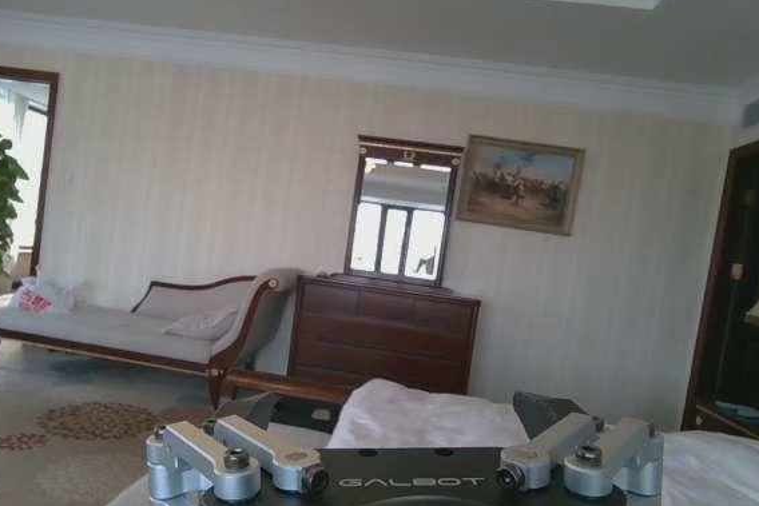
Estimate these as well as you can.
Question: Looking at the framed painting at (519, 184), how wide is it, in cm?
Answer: The framed painting at (519, 184) is roughly 78.8 centimetres across.

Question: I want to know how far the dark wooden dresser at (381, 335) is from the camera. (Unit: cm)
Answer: The camera is separated from the dark wooden dresser at (381, 335) by 324.3 centimetres.

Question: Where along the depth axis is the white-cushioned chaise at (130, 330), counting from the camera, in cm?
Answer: The range from the camera to the white-cushioned chaise at (130, 330) is 315.4 centimetres.

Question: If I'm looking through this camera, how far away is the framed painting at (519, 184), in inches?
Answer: Along the camera's viewing axis, the framed painting at (519, 184) is 140.5 inches out.

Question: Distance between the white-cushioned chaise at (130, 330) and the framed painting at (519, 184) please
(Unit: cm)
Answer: A string stretched from the white-cushioned chaise at (130, 330) to the framed painting at (519, 184) would measure 266.0 centimetres.

